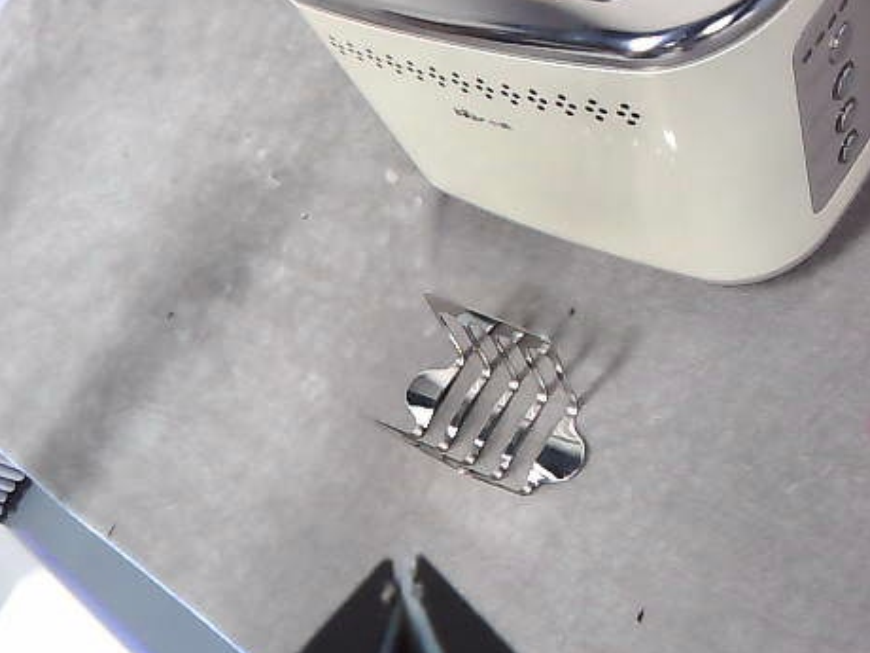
Tell the distance of the fingers tips to the button near (846, 78).
(A) 30.3 cm
(B) 49.6 cm
(A) 30.3 cm
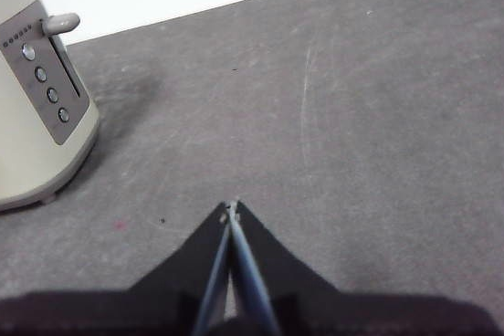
Tell the distance of the fingers tips to the button near (27, 49).
(A) 29.5 cm
(B) 61.1 cm
(A) 29.5 cm
